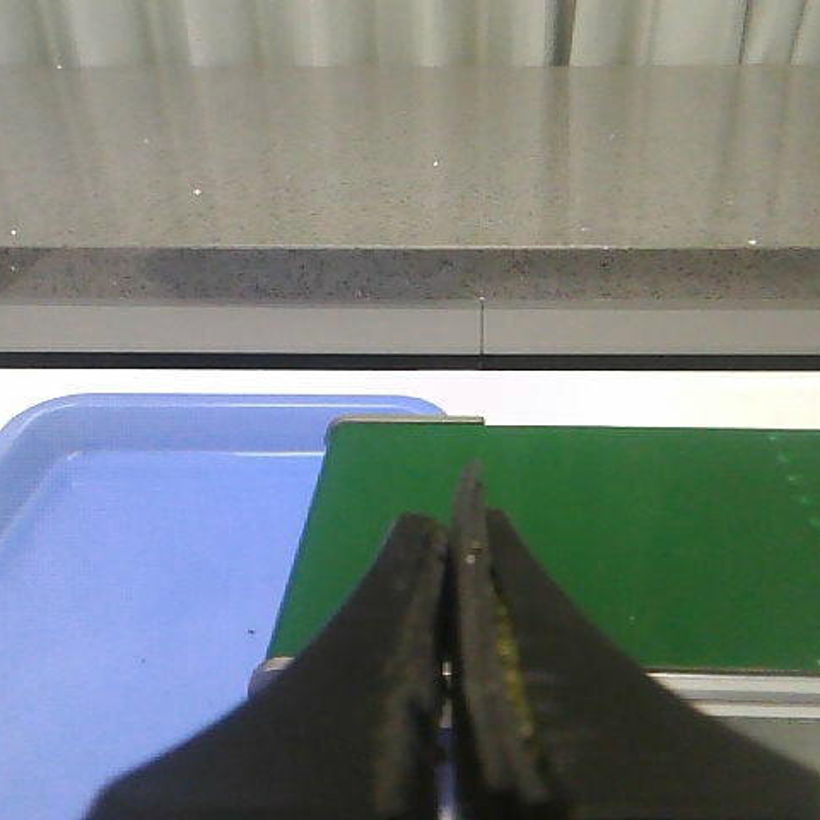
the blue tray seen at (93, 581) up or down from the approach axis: down
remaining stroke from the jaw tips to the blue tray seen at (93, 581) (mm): 260
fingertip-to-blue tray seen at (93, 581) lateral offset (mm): left 171
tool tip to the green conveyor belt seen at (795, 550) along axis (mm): 194
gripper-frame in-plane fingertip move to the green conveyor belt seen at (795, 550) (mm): right 142 and down 113
